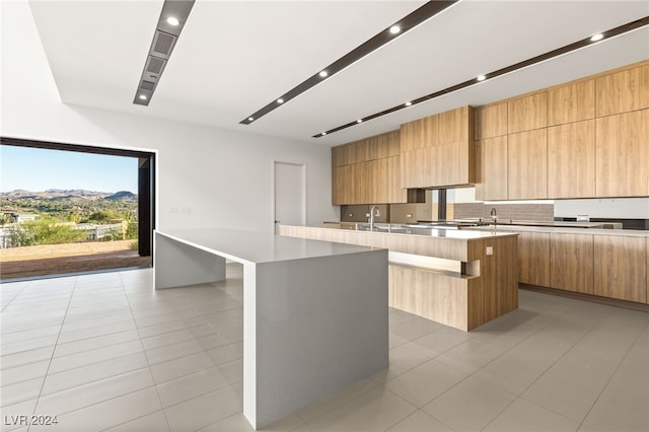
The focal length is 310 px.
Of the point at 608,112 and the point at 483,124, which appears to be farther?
the point at 483,124

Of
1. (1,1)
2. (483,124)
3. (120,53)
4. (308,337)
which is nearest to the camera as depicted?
(308,337)

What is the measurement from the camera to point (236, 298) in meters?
3.57

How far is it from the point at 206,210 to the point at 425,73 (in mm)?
4251

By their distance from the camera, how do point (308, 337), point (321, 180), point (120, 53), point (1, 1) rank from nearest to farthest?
point (308, 337) → point (1, 1) → point (120, 53) → point (321, 180)

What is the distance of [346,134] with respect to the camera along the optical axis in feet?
20.4

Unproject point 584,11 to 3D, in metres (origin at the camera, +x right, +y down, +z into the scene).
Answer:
(2.02, -1.59, 2.38)

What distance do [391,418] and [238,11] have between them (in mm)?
2894

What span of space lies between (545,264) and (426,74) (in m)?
2.70

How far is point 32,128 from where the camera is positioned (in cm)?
422

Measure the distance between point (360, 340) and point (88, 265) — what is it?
5145mm

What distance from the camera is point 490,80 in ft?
12.0

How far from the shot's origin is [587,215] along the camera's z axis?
160 inches

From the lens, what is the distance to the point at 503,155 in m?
4.36

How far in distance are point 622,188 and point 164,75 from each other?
528 cm

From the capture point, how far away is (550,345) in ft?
7.55

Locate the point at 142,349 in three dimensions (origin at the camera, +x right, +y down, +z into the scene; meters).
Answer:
(-1.34, 0.98, 2.26)

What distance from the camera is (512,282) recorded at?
10.1 ft

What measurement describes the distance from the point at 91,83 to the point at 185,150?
181 centimetres

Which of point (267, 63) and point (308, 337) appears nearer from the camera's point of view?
point (308, 337)

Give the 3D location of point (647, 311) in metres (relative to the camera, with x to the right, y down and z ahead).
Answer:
(3.25, 0.97, 3.08)

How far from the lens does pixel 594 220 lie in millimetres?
4008

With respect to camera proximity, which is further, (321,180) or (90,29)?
(321,180)
